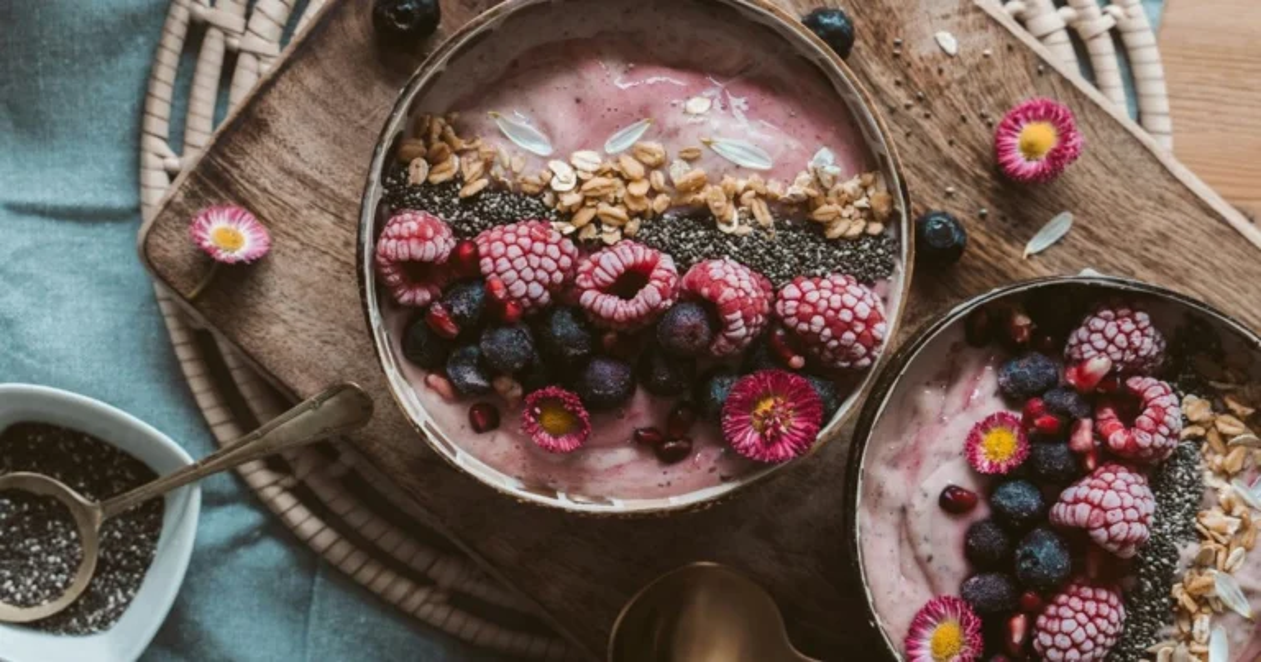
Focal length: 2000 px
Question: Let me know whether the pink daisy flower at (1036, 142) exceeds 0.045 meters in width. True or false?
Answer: False.

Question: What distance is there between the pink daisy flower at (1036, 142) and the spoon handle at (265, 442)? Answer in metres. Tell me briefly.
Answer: Approximately 0.207 meters.

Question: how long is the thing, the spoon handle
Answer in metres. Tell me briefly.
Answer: 0.072 meters, roughly.

